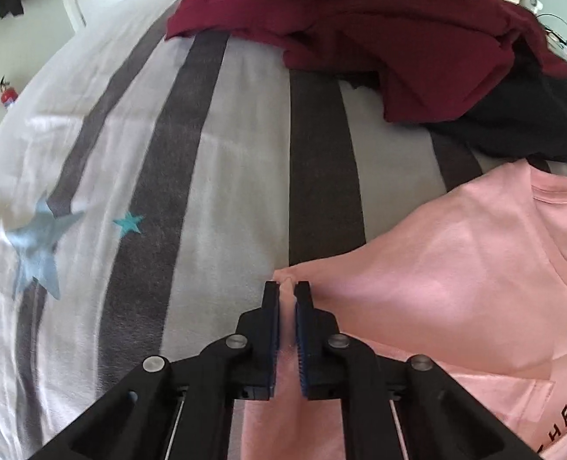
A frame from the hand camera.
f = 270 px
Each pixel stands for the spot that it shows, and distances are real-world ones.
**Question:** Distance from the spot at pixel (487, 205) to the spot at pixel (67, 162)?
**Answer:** 315 millimetres.

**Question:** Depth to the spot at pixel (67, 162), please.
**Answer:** 168 millimetres.

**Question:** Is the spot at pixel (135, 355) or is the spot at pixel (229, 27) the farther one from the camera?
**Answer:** The spot at pixel (229, 27).

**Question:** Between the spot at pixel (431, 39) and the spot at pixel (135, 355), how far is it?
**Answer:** 252 millimetres.

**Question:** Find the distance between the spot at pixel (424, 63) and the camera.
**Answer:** 131 millimetres.

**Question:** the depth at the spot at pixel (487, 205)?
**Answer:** 131 millimetres.

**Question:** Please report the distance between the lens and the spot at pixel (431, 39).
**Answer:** 122 millimetres.

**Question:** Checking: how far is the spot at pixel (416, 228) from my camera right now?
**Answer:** 129 millimetres.

